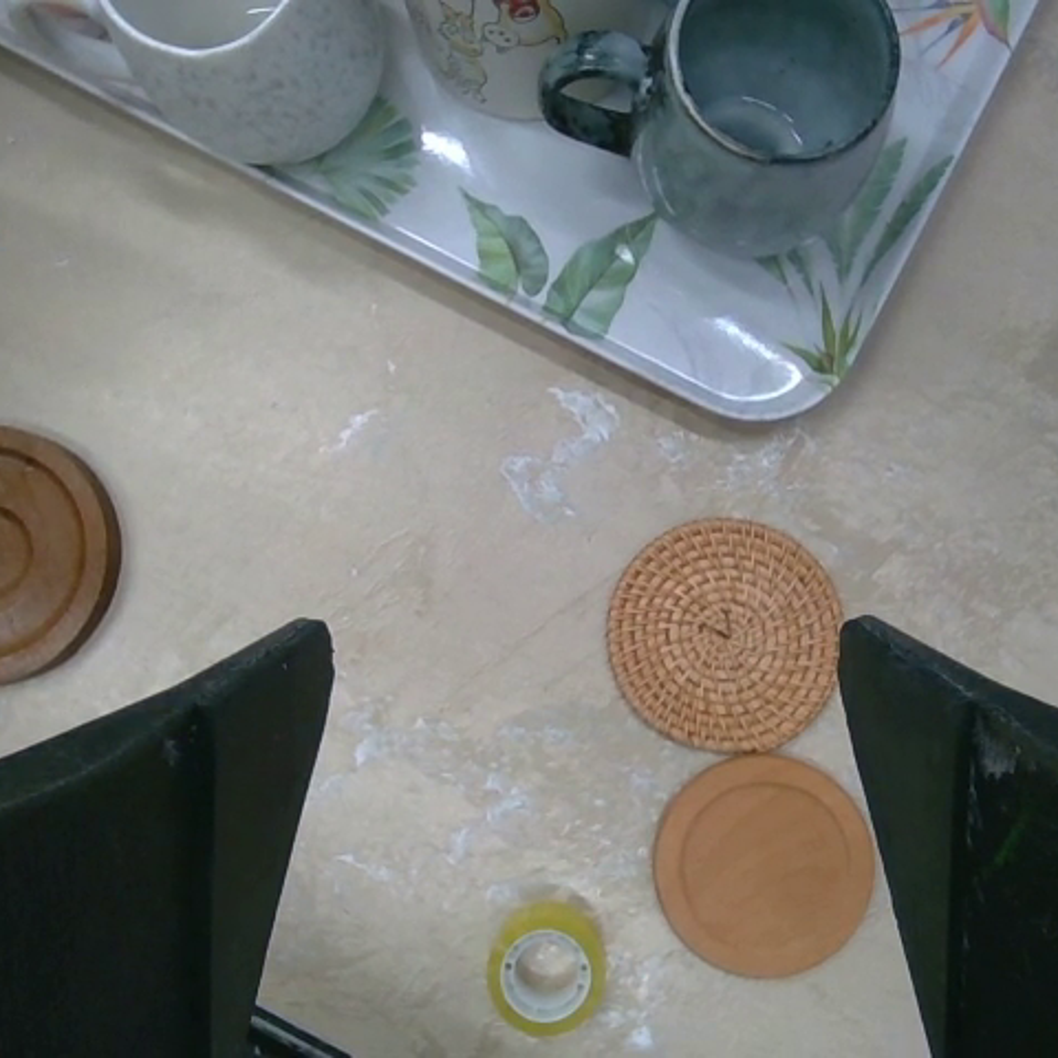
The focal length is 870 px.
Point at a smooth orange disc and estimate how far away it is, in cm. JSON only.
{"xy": [763, 849], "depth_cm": 35.6}
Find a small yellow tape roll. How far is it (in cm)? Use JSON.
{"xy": [543, 926], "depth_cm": 34.8}
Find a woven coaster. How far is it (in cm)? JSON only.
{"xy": [724, 611], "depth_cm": 36.4}
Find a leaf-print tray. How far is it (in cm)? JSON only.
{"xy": [514, 210], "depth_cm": 37.5}
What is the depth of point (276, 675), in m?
0.12
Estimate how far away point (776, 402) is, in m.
0.37
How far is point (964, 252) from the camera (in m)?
0.38
